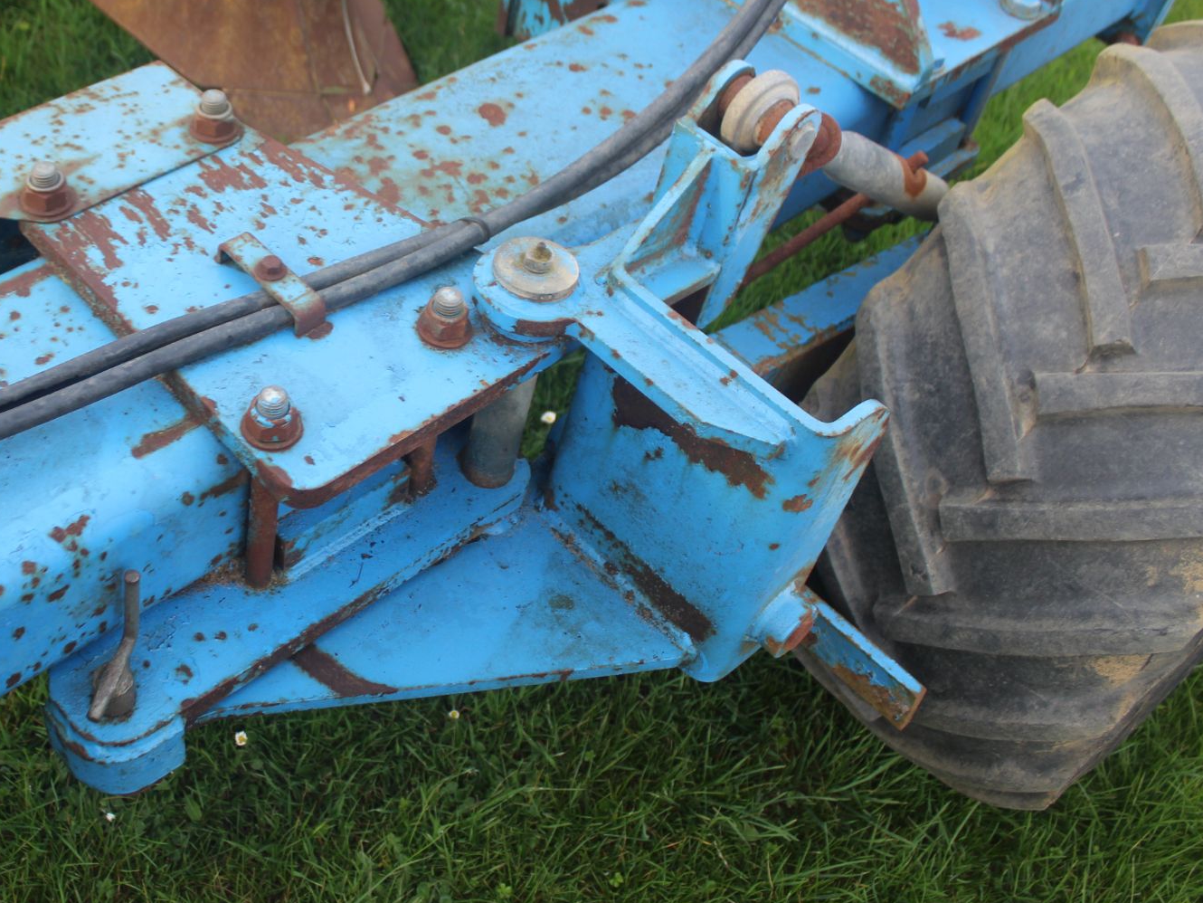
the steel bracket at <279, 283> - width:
2.1 centimeters
